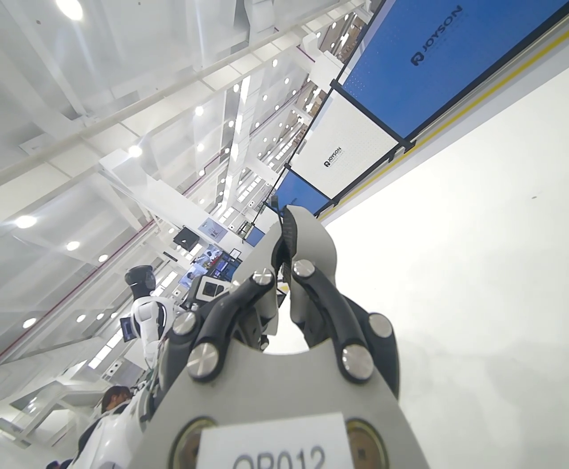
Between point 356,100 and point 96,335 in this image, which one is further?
point 96,335

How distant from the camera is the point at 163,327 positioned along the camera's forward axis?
4.584ft

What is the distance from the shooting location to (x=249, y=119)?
645.3 cm

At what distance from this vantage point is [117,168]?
4.28 metres

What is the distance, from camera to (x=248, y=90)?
19.410 feet

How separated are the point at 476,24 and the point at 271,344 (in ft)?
7.92

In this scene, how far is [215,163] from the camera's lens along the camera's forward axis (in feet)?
22.31

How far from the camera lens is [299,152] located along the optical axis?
2.98 m

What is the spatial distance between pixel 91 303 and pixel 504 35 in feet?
30.44

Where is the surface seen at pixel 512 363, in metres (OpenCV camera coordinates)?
(0.157, 0.097, 0.139)

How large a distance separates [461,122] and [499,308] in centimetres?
210.3

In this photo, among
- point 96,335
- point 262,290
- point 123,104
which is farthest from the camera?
point 96,335

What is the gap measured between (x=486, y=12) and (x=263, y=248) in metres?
2.38

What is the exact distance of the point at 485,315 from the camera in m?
0.17

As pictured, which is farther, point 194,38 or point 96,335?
point 96,335

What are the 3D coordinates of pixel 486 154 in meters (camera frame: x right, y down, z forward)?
(0.286, -0.101, 0.289)

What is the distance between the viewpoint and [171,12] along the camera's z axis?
397.9 cm

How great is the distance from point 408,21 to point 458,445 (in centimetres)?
241.4

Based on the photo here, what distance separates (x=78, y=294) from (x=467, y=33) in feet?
27.48

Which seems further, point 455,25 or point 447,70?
point 447,70

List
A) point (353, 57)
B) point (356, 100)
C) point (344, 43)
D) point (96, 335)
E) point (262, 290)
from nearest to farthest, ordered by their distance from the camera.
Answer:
point (262, 290), point (353, 57), point (356, 100), point (96, 335), point (344, 43)

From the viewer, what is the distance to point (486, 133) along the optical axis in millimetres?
317

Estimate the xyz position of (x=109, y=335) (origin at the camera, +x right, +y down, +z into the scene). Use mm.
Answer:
(-5438, 3383, 5959)
